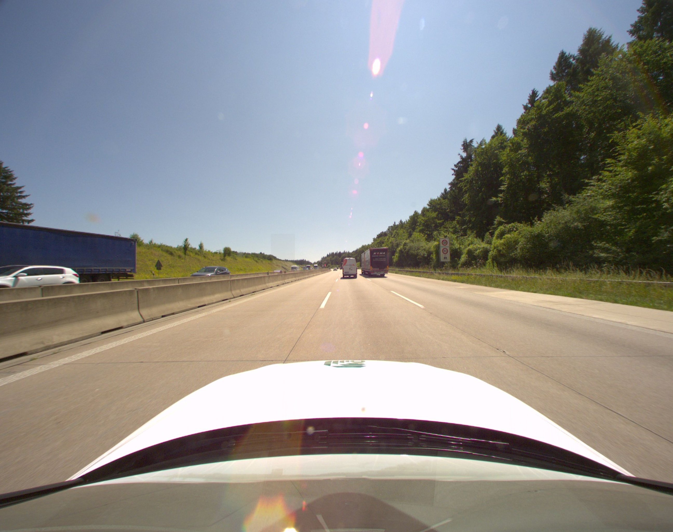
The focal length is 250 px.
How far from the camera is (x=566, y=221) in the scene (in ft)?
52.9

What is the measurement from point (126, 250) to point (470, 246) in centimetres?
3485

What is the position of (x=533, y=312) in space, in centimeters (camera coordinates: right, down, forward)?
(605, 148, 793)

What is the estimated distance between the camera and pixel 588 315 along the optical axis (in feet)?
23.8

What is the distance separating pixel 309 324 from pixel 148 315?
16.8ft

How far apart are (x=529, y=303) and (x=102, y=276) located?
22.5 meters

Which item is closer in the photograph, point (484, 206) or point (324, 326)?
point (324, 326)

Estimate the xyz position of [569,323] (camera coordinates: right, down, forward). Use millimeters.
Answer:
(5718, 1454, 6311)

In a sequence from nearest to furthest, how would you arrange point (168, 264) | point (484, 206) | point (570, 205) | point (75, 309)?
point (75, 309)
point (570, 205)
point (168, 264)
point (484, 206)

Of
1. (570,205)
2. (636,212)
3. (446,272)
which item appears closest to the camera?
(636,212)

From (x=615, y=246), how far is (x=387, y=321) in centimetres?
1435

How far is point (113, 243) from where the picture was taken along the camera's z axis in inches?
796

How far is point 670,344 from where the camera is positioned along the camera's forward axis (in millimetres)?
4647

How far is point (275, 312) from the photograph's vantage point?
28.5 feet

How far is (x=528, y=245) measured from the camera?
19.6 meters

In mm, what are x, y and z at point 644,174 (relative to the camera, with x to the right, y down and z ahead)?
(14413, -4240, 11969)

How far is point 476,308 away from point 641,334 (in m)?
3.80

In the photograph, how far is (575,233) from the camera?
16.1 m

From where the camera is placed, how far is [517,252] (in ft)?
68.2

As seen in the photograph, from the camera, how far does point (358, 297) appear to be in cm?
1265

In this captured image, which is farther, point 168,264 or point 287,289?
point 168,264

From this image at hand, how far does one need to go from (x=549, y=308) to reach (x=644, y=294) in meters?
3.58

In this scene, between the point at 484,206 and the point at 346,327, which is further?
the point at 484,206
